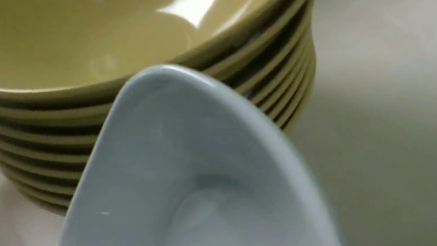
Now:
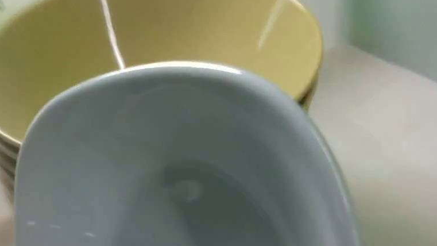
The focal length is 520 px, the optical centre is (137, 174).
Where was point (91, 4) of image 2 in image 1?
out of view
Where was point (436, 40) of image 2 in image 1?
out of view
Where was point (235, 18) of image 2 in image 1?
out of view
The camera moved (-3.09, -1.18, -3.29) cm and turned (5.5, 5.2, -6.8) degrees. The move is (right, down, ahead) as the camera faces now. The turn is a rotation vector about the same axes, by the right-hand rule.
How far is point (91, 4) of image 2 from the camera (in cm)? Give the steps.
Same point in image 1: out of view, so can't triangulate
Depth by eye: about 40.1 cm
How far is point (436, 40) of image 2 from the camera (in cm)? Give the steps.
Same point in image 1: out of view, so can't triangulate
Depth by eye: about 50.2 cm
